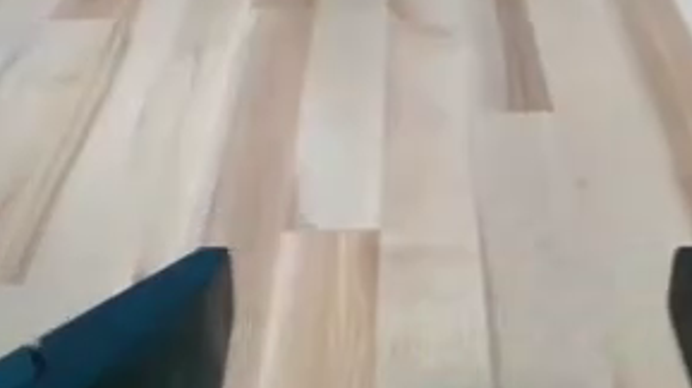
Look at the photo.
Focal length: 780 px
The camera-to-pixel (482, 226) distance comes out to 0.361 m.
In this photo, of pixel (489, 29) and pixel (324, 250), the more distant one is pixel (489, 29).
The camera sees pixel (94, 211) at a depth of 0.389 m.
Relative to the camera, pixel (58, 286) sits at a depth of 0.356 m.
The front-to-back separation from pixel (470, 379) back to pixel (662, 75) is 0.129 m.
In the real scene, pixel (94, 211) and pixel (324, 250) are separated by 0.119 m, point to point.
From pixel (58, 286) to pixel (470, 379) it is 0.187 m.
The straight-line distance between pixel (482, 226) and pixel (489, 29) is 0.173 m.
